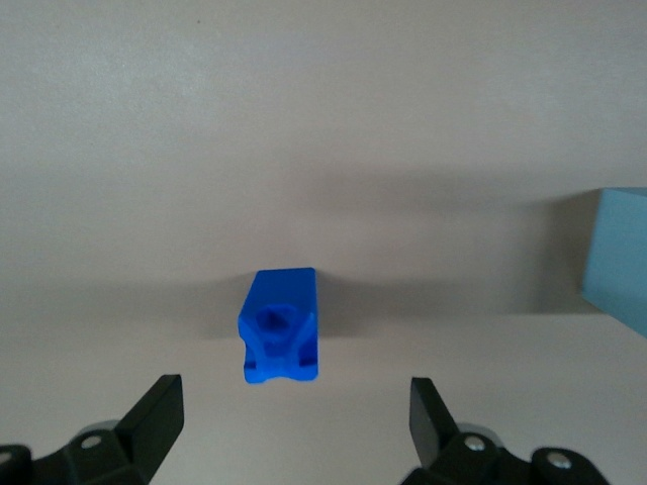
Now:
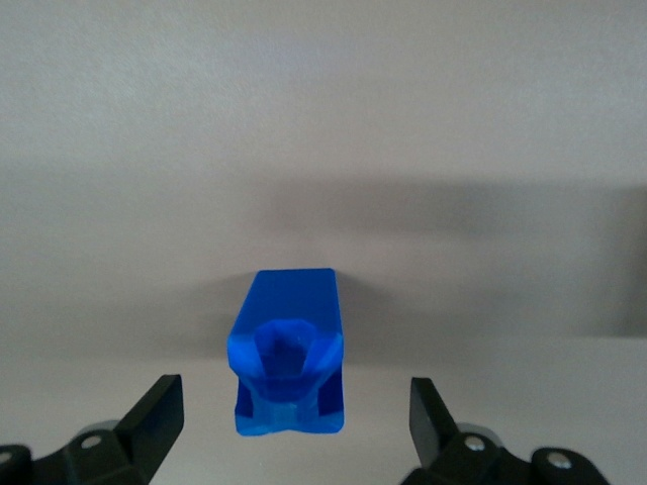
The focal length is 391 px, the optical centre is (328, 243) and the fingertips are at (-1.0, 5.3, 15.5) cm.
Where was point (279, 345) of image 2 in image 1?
[273, 321]
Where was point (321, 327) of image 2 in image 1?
[302, 309]
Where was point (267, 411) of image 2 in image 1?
[265, 364]
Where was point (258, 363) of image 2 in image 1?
[258, 333]
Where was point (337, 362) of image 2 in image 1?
[311, 331]
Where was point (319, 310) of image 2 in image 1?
[302, 298]
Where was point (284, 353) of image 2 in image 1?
[277, 326]
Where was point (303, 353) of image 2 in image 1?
[289, 326]
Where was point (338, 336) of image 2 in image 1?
[311, 315]
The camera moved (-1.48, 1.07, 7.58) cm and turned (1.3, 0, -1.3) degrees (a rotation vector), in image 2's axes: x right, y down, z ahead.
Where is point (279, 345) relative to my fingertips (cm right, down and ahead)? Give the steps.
Match in image 1: (273, 321)
Lens distortion: small
Corrected for the turn = (273, 321) rotated by (-1.3, 0, 1.3) degrees = (271, 329)
Disparity in y = 329 - 345 = -16 px
Pixels from centre = 329 - 243 = 86 px
Depth = (focal length · move down - pixels from centre · move ahead) / disparity = (391 · 1.07 - 86 · 7.58) / (-16) = (418.37 - 651.88) / (-16) = -233.51 / (-16) = 14.6 cm
Right of the camera = (x - centre x) · depth / focal length = (279 - 328) · 14.6 / 391 = -1.8 cm
Down from the camera = (y - centre y) · depth / focal length = (345 - 243) · 14.6 / 391 = 3.8 cm
From the fingertips = (right, down, depth) - fingertips = (-1.8, 3.8, 14.6) - (-1.0, 5.3, 15.5) = (-0.8, -1.5, -0.9) cm
If I closed now, would that point be between the fingertips? maybe
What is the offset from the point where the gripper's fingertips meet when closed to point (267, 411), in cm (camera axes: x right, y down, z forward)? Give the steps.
Match in image 1: (265, 364)
Lens distortion: small
Corrected for the turn = (265, 364) rotated by (-1.3, 0, 1.3) degrees = (262, 372)
Disparity in y = 372 - 411 = -39 px
Pixels from centre = 372 - 243 = 129 px
Depth = (focal length · move down - pixels from centre · move ahead) / disparity = (391 · 1.07 - 129 · 7.58) / (-39) = (418.37 - 977.82) / (-39) = -559.45 / (-39) = 14.3 cm
Right of the camera = (x - centre x) · depth / focal length = (267 - 328) · 14.3 / 391 = -2.2 cm
Down from the camera = (y - centre y) · depth / focal length = (411 - 243) · 14.3 / 391 = 6.1 cm
From the fingertips = (right, down, depth) - fingertips = (-2.2, 6.1, 14.3) - (-1.0, 5.3, 15.5) = (-1.2, 0.8, -1.2) cm
If I closed now, would that point be between the fingertips? yes
